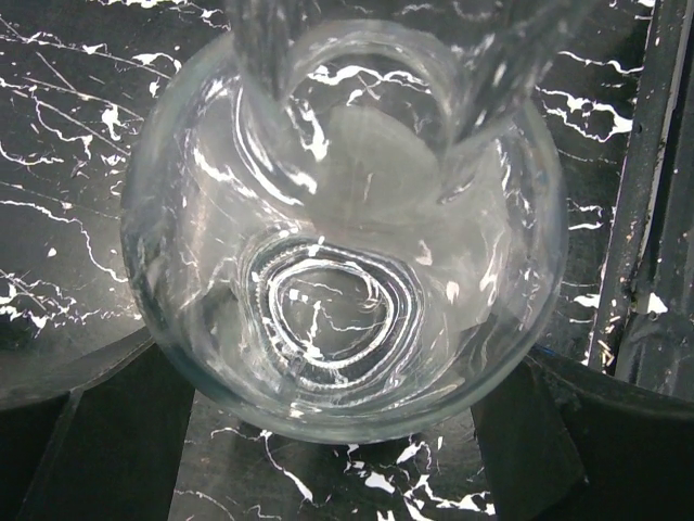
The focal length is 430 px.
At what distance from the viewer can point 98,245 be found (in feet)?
0.749

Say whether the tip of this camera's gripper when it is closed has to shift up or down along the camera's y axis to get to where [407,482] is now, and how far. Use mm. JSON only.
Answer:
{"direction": "down", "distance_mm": 89}

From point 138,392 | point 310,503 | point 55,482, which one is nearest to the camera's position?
point 55,482

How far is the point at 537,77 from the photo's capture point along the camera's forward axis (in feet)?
0.789

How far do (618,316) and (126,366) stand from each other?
0.239m

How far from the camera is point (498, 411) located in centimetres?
11.1

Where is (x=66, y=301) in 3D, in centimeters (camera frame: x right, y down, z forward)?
(-14.4, 2.0, 22.3)

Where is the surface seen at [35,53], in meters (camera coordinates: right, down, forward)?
(-0.180, -0.125, 0.249)

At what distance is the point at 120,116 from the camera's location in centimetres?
24.2

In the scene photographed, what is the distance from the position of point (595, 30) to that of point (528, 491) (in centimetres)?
27.4

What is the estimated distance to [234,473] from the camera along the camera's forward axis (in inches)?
8.19

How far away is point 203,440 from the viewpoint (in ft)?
0.692

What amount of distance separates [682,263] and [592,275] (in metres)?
0.053

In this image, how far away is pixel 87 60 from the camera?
0.814 ft

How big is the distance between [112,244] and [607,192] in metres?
0.275

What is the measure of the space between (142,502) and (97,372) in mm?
33

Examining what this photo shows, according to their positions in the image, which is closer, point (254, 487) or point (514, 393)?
point (514, 393)

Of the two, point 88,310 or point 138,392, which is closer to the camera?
point 138,392

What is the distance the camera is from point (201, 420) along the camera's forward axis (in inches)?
8.37

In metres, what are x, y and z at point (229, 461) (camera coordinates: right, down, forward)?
(-0.054, 0.098, 0.209)

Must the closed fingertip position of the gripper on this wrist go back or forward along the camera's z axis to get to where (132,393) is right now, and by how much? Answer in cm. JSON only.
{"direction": "back", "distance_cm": 6.0}

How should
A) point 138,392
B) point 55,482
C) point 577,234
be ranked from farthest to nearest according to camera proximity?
point 577,234 > point 138,392 > point 55,482

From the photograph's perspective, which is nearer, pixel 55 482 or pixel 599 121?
pixel 55 482

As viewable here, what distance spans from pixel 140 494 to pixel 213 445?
12.5 centimetres

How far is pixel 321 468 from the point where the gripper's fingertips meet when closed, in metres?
0.102

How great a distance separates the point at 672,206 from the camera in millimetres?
238

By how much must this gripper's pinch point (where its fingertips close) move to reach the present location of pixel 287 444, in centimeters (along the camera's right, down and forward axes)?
(-2.4, 7.2, 6.2)
